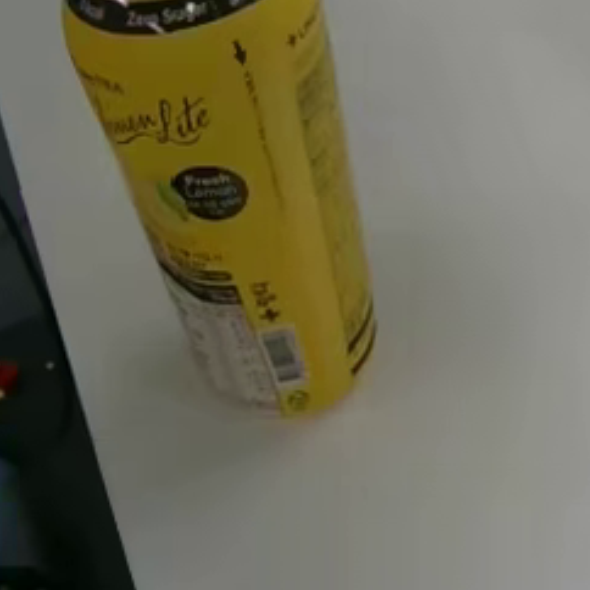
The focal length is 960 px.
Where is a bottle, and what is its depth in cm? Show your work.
Location: (223, 120)
Edges: (102, 132), (327, 38)
Size in the image = √((327 - 102)² + (132 - 38)²) = 244 px
Actual size ≈ 6.0 cm
Distance from the camera = focal length × actual size / size in the image = 960 × 6.0 / 244 = 23.6 cm
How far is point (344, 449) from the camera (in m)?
0.311
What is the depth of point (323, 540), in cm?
29.1
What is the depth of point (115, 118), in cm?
22.7
